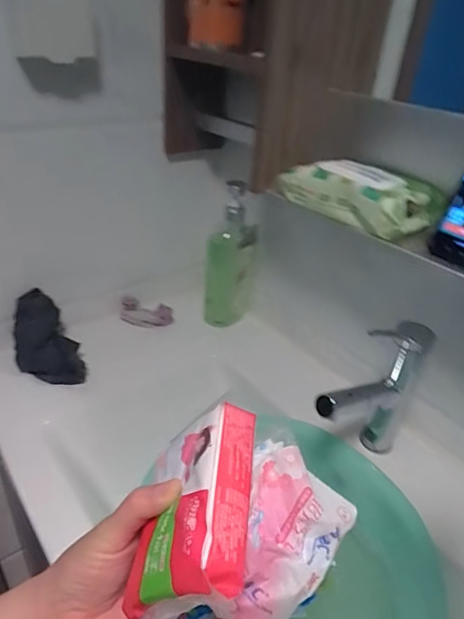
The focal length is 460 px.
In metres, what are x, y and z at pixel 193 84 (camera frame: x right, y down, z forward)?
(-0.064, -0.370, 0.758)

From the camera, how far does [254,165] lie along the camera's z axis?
0.643 m

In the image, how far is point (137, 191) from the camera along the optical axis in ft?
2.784

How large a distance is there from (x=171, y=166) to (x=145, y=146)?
0.239ft

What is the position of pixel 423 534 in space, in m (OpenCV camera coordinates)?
(0.244, 0.287, 0.584)

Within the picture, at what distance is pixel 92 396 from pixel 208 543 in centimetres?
54.8

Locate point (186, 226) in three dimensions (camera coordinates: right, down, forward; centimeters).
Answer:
(-9.1, -16.6, 92.4)

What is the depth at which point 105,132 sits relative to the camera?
74.1 centimetres

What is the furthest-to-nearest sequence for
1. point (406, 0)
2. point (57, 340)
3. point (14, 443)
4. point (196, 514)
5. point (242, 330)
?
point (406, 0) > point (242, 330) > point (57, 340) > point (14, 443) > point (196, 514)

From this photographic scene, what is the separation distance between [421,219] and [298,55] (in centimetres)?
26.2

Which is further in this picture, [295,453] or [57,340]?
[57,340]

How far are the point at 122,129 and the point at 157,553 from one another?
0.683 metres

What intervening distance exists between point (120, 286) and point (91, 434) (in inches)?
11.96

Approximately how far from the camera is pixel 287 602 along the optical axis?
243 millimetres

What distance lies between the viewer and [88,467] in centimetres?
71.3

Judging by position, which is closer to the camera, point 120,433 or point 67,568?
point 67,568

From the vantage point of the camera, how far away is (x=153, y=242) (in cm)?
91.2

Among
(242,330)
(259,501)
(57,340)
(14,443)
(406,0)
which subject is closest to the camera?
(259,501)

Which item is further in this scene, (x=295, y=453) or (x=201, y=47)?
(x=201, y=47)

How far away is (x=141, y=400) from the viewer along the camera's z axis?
732 millimetres

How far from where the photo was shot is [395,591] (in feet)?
1.820

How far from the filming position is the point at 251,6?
2.091 feet

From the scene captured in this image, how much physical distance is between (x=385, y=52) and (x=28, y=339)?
3.270ft
